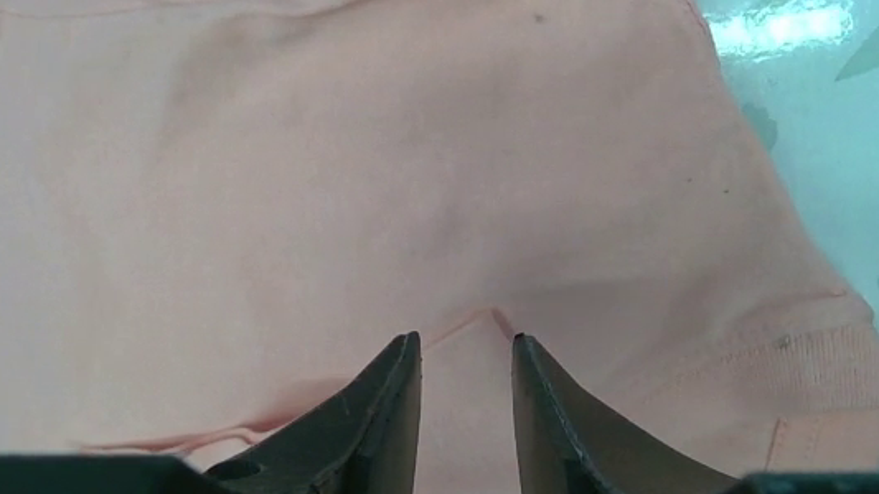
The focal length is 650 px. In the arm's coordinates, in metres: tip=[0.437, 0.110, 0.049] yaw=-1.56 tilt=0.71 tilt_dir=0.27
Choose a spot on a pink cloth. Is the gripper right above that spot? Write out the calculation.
Pink cloth: at (267, 122)
Going straight down, the gripper lands at: (490, 314)
Error right in the picture ≈ -0.062 m
Error up in the picture ≈ 0.053 m
Picture right, in the arm's axes = (cos(yaw), sin(yaw)) = (cos(-1.56), sin(-1.56)) = (0.011, -1.000)
Picture up, in the arm's axes = (-sin(yaw), cos(yaw)) = (1.000, 0.011)
Move = error right * picture right + error up * picture up = -0.062 * (0.011, -1.000) + 0.053 * (1.000, 0.011) = (0.052, 0.063) m
New position = tip + move = (0.437, 0.110) + (0.052, 0.063) = (0.489, 0.173) m
Distance to move = sqrt(0.052^2 + 0.063^2) = 0.082 m
Lined up (within 0.02 m)? 0.082 >= 0.02, so no
